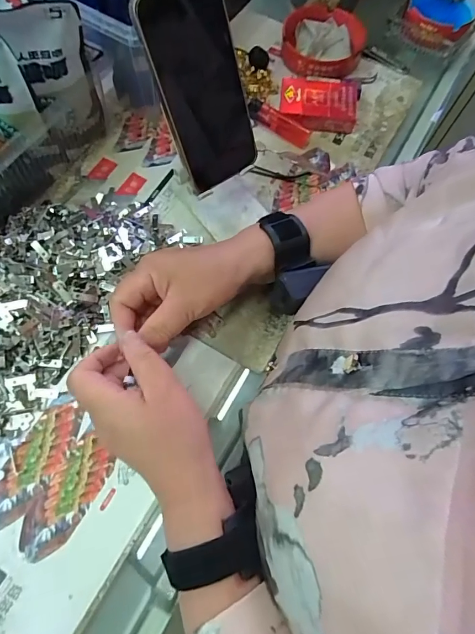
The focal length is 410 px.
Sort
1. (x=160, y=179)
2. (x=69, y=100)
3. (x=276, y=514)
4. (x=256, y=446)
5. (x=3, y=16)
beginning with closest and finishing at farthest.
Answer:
1. (x=276, y=514)
2. (x=256, y=446)
3. (x=3, y=16)
4. (x=69, y=100)
5. (x=160, y=179)

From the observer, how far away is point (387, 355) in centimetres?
23.5

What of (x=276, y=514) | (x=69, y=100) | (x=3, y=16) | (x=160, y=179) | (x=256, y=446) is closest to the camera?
(x=276, y=514)

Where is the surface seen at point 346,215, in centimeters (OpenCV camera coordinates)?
(9.5, -8.9, 35.5)

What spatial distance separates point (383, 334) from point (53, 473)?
28.2cm

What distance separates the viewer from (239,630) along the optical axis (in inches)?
9.07

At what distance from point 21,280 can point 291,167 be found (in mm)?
300

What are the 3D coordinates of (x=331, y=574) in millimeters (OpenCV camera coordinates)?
(41, 112, 188)

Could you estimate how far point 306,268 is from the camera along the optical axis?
344 millimetres

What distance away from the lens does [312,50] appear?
19.19 inches

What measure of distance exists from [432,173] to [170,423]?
0.279 m

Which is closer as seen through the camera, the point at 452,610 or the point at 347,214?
the point at 452,610

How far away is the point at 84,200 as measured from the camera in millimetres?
426

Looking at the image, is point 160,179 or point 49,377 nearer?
point 49,377

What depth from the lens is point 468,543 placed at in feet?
0.520

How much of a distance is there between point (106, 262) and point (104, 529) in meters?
0.225

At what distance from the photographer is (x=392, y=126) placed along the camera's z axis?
0.481 meters

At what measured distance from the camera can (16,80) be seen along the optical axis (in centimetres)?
33.4

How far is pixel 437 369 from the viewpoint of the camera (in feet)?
0.678

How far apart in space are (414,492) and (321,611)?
0.221 feet

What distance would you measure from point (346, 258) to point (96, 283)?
0.225 metres

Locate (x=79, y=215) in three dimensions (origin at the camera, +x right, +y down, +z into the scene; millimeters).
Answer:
(-159, -103, 405)

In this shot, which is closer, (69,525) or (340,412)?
(340,412)
